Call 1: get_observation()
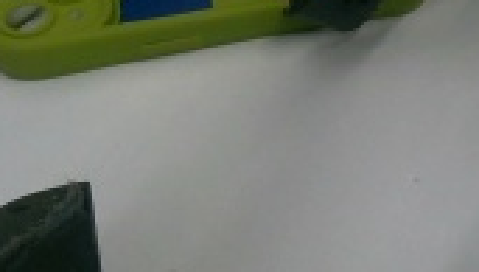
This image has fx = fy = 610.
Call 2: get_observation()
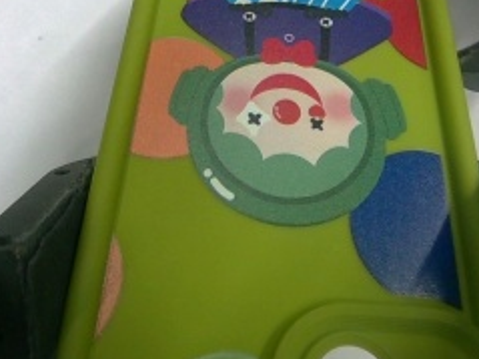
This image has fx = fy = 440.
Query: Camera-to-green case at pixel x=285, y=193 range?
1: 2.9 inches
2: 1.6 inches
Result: 1
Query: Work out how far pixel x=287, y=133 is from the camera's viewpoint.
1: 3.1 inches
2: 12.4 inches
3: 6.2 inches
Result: 1
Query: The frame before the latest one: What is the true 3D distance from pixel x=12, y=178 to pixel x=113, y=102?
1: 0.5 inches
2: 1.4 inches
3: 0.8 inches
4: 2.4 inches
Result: 2
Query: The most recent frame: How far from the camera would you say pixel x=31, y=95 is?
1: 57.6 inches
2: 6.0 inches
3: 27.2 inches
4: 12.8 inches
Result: 2
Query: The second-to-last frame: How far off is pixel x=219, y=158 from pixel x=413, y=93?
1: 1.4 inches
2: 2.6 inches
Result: 2
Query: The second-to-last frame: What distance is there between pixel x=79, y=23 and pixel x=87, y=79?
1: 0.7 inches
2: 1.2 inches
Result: 1
